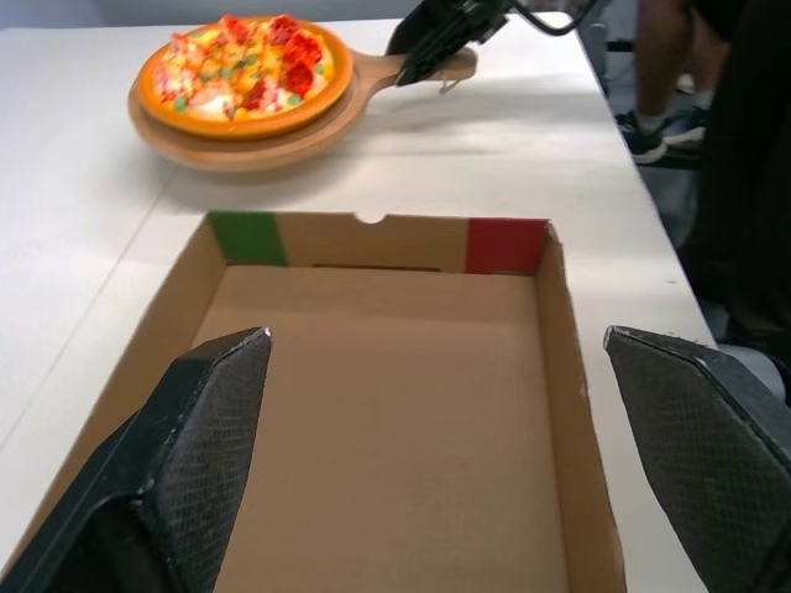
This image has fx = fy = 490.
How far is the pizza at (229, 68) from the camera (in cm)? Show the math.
Real size: about 14.0 cm
Opposite edges: (154, 70), (332, 66)
Apparent size = sqrt((332 - 154)^2 + (70 - 66)^2) = 178 px
Distance = focal length * real size / apparent size = 490 * 14.0 / 178 = 38.5 cm
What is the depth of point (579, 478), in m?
0.208
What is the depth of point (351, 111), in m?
0.377
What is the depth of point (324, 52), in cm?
38.6
